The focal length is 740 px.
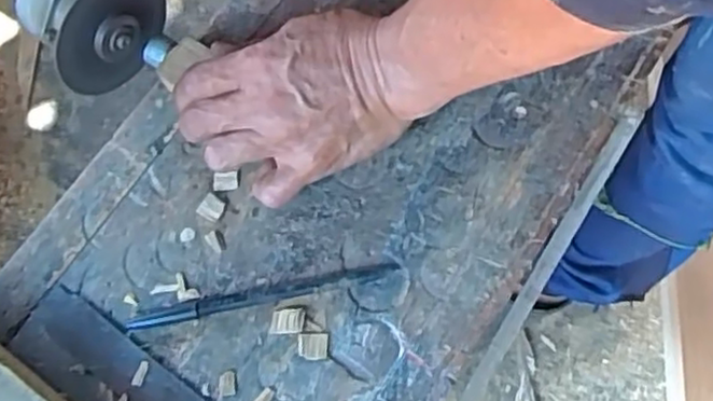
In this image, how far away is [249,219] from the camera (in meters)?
0.446

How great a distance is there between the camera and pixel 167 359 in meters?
0.424

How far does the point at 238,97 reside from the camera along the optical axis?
1.331 ft

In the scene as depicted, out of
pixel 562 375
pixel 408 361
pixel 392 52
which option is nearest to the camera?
pixel 392 52

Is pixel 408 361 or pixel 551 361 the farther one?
pixel 551 361

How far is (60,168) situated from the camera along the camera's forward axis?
981 mm

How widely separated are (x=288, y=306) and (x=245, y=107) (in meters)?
0.116

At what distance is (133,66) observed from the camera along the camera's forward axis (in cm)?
45.7

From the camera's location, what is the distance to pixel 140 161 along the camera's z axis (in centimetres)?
46.1

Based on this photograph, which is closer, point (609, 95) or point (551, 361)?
point (609, 95)

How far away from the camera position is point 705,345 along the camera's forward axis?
79.4cm

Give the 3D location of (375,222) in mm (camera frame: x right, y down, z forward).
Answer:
(11, 13, 439)

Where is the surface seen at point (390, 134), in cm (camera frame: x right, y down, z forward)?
(1.9, -3.8, 42.3)

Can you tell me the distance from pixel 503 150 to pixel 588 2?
0.707 ft

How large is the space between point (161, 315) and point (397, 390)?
143 millimetres

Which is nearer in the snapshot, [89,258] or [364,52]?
[364,52]

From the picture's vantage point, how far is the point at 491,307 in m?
0.420

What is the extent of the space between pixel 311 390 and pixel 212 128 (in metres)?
0.156

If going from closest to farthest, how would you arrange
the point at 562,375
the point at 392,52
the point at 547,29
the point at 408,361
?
the point at 547,29 → the point at 392,52 → the point at 408,361 → the point at 562,375

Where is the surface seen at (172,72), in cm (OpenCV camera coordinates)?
(-11.1, -7.7, 44.6)

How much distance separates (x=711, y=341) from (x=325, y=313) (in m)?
0.550

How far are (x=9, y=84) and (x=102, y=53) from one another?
2.279ft

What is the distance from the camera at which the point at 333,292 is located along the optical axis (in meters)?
0.430
